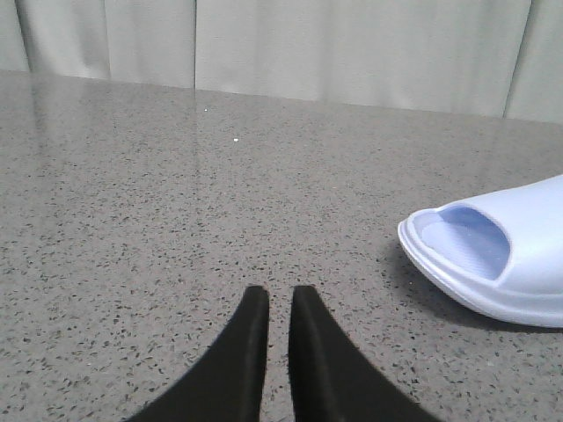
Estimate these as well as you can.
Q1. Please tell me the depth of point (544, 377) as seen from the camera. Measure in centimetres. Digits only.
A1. 20.2

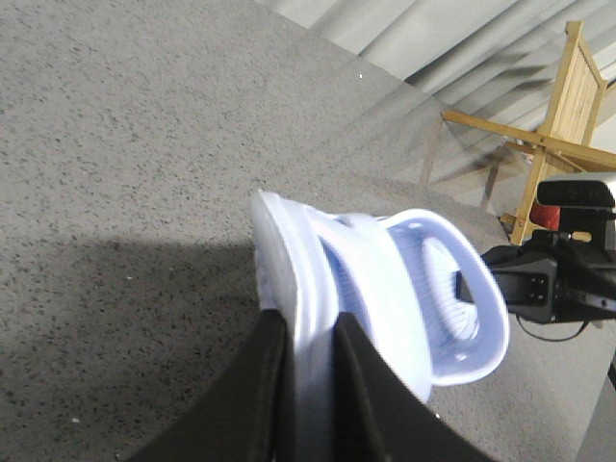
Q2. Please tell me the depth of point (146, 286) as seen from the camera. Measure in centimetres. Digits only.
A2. 26.8

